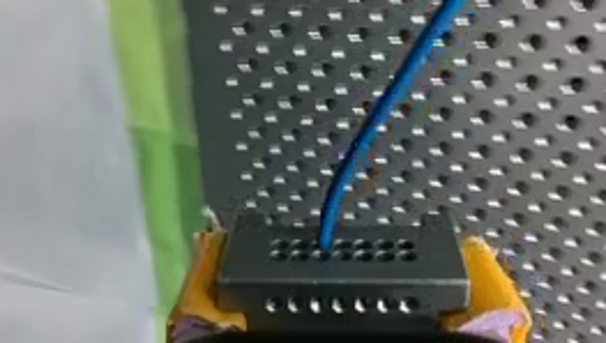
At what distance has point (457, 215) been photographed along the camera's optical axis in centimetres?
37.6

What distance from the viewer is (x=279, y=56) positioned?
1.158 feet

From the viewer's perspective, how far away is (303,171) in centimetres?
38.9

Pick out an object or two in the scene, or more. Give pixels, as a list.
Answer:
- connector [342,263]
- blue cable [425,47]

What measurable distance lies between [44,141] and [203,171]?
0.359 feet

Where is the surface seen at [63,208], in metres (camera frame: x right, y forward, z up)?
(-0.160, 0.472, -0.025)

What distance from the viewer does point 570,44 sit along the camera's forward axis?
309 mm

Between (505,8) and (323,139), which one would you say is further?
(323,139)

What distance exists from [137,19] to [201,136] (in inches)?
2.88

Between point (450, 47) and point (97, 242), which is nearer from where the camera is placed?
point (450, 47)

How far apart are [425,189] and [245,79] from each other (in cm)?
11.3

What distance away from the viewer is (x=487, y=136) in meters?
0.344

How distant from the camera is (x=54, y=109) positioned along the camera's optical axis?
16.67 inches

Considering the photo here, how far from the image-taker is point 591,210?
0.351 m

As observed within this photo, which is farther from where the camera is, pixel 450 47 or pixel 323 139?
pixel 323 139

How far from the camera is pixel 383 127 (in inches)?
14.19

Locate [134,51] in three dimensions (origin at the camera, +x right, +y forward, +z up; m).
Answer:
(-0.091, 0.378, 0.065)

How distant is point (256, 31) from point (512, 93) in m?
0.130
